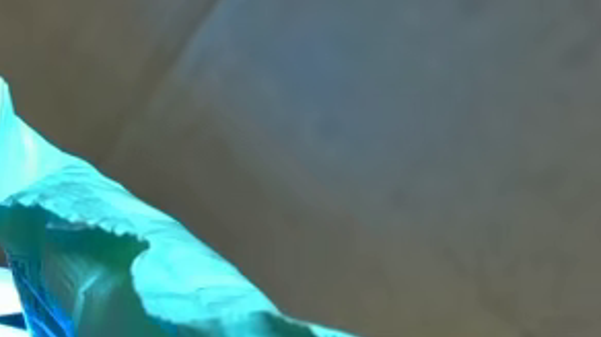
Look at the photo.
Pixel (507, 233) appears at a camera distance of one hundred ninety-three millimetres.
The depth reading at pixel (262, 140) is one hundred ninety-eight millimetres.
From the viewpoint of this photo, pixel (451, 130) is one hundred eighty-one millimetres away.
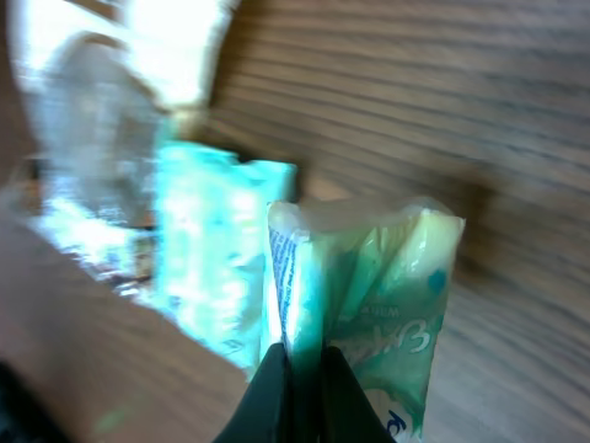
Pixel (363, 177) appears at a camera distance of one hundred sixty-seven millimetres.
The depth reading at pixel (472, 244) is one hundred forty-seven millimetres.
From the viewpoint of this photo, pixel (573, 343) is one hundred thirty-four millimetres away.
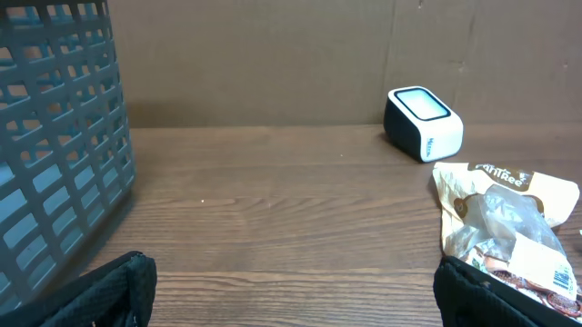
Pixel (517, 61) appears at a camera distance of five hundred fifty-one millimetres.
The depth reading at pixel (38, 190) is two hundred twenty-eight millimetres.
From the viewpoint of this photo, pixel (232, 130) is six hundred five millimetres away.
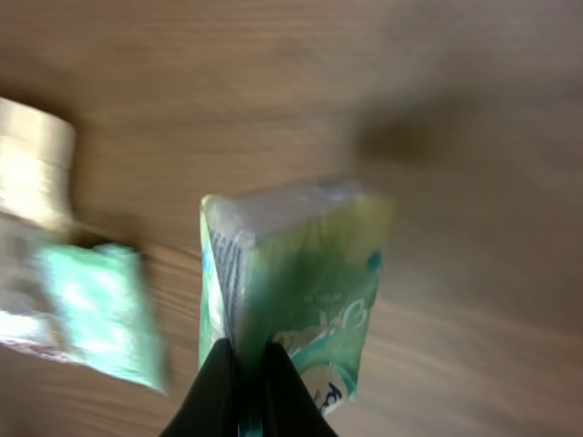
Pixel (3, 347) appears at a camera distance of three hundred seventy-nine millimetres.
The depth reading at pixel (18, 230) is two hundred fifty-eight millimetres.
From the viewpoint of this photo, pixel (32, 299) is two hundred seventy-seven millimetres away.
